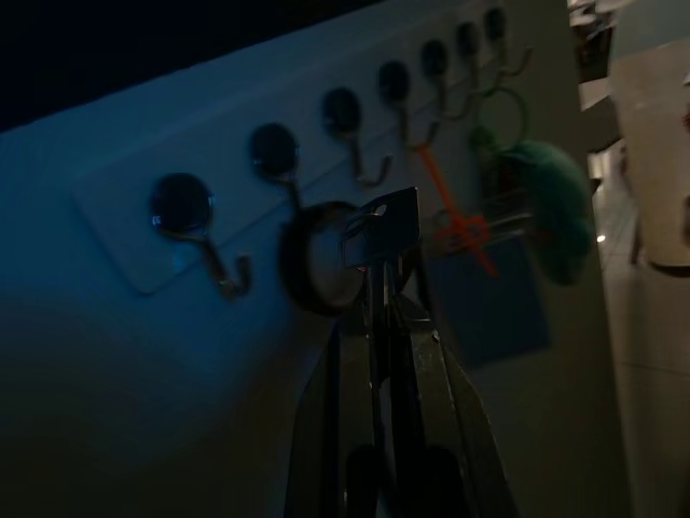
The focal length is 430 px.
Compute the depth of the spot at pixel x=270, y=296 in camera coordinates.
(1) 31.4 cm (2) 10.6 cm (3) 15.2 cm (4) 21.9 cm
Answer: (3) 15.2 cm
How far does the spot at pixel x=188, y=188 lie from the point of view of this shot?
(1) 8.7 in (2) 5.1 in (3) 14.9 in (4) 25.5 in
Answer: (2) 5.1 in
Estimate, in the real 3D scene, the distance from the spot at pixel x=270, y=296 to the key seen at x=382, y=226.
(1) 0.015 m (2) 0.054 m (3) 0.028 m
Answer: (2) 0.054 m
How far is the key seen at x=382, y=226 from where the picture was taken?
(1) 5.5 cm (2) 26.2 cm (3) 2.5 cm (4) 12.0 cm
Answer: (4) 12.0 cm
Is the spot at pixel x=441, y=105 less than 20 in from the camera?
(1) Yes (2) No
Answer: (1) Yes
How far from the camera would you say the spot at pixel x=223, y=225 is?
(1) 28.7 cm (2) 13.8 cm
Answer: (2) 13.8 cm
